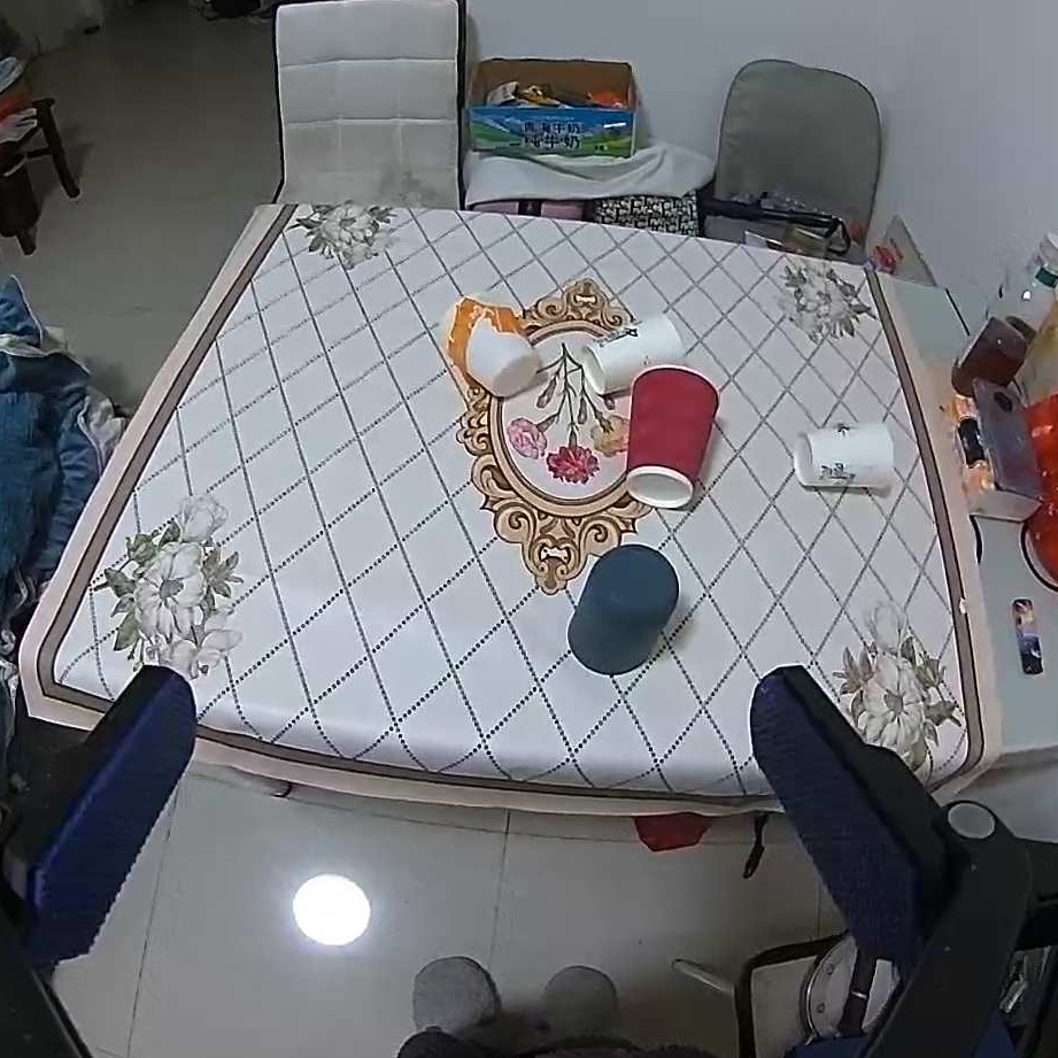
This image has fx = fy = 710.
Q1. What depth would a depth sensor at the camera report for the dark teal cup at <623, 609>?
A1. The photo places the dark teal cup at <623, 609> at a depth of 474 millimetres.

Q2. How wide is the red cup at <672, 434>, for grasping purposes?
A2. A grasp on the red cup at <672, 434> requires a jaw opening of about 75 millimetres.

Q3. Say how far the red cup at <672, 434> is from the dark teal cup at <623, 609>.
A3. Taking depth into account, the red cup at <672, 434> and the dark teal cup at <623, 609> are 202 millimetres apart.

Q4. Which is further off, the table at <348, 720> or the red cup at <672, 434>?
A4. Of the table and the red cup at <672, 434>, the more distant from the viewpoint is the red cup.

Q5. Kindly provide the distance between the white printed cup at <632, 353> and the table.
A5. The distance of the white printed cup at <632, 353> from the table is about 437 millimetres.

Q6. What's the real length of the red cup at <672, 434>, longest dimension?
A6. The estimated length of the red cup at <672, 434> is 131 millimetres.

